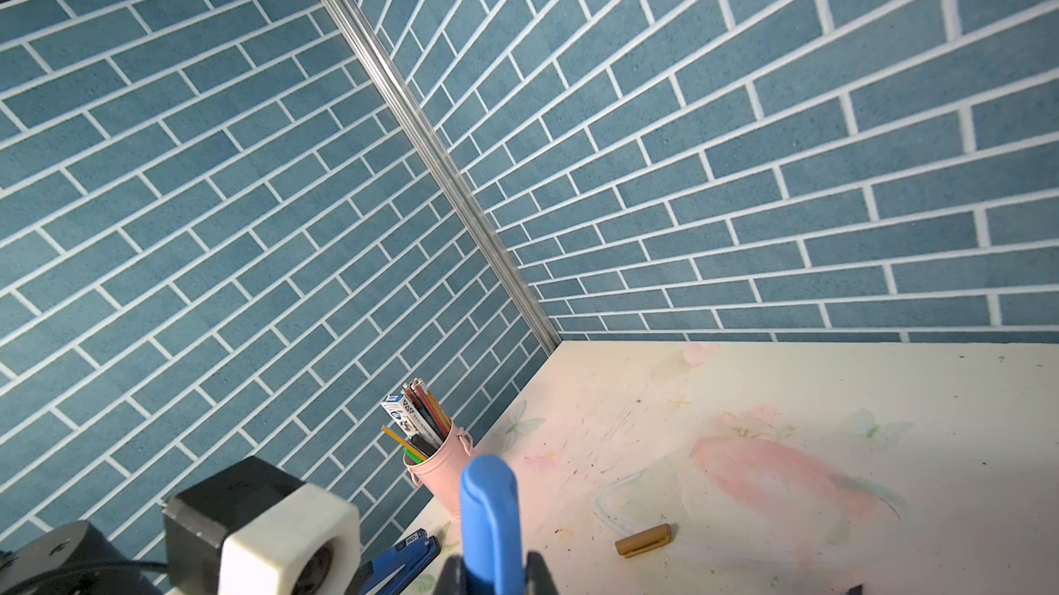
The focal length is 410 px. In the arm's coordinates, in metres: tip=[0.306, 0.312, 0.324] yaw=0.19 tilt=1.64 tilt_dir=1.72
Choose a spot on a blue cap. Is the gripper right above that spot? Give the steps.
Blue cap: pixel (489, 514)
Spot straight below the gripper: below the image
Error right in the image ≈ 0.011 m
Error up in the image ≈ -0.005 m, ignoring height (the point only appears above the landing spot because of the viewpoint)
Image right, in the arm's axes = (cos(yaw), sin(yaw)) = (cos(0.19), sin(0.19)) = (0.982, 0.189)
Image up, in the arm's axes = (-sin(yaw), cos(yaw)) = (-0.189, 0.982)
Move = error right × image right + error up × image up = 0.011 × (0.982, 0.189) + (-0.005) × (-0.189, 0.982) = (0.012, -0.003) m
Goal = tip + move = (0.306, 0.312) + (0.012, -0.003) = (0.318, 0.309) m
Distance to move = √(0.012² + (-0.003)²) = 0.012 m
Lined up (within 0.02 m)? 0.012 < 0.02, so yes
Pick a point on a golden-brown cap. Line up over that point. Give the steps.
Golden-brown cap: pixel (643, 540)
Spot straight below the gripper: below the image
Error right in the image ≈ -0.007 m
Error up in the image ≈ 0.245 m
Image right, in the arm's axes = (cos(yaw), sin(yaw)) = (cos(0.19), sin(0.19)) = (0.982, 0.189)
Image up, in the arm's axes = (-sin(yaw), cos(yaw)) = (-0.189, 0.982)
Move = error right × image right + error up × image up = -0.007 × (0.982, 0.189) + 0.245 × (-0.189, 0.982) = (-0.053, 0.239) m
Goal = tip + move = (0.306, 0.312) + (-0.053, 0.239) = (0.253, 0.551) m
Distance to move = √((-0.053)² + 0.239²) = 0.245 m
Lined up already (within 0.02 m)? 0.245 ≥ 0.02, so no
